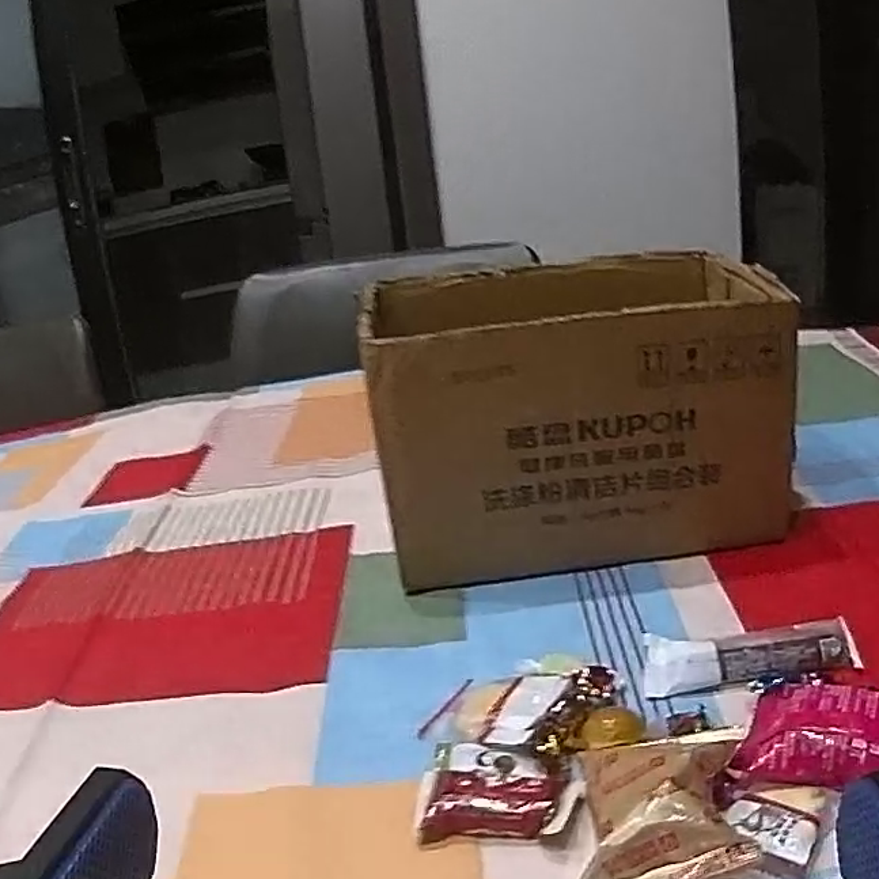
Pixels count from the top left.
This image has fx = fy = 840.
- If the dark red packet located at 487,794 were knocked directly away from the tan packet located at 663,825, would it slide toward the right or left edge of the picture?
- left
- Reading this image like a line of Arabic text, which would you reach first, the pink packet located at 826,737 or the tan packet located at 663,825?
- the pink packet
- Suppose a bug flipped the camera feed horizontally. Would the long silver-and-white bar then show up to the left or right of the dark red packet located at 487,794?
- left
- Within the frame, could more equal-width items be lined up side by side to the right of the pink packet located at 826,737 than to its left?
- no
